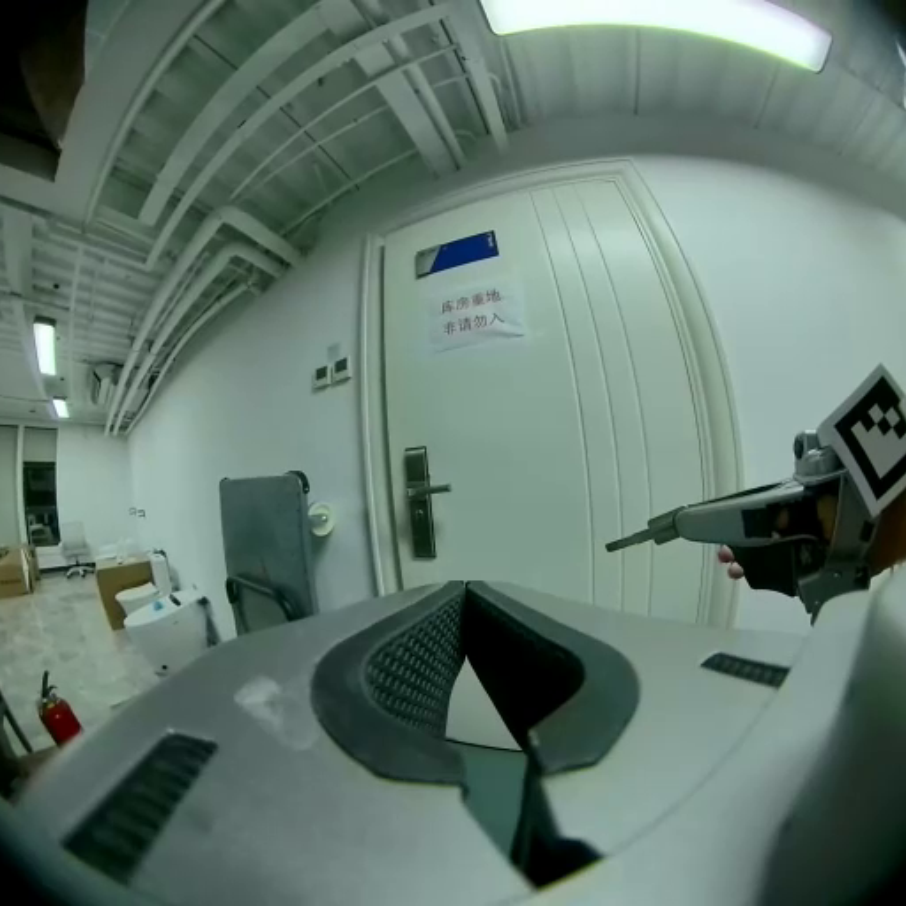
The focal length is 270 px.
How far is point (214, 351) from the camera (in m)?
1.408
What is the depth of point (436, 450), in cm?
77.1
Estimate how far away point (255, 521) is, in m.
0.844
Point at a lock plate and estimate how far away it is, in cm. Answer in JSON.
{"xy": [416, 501], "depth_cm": 77.4}
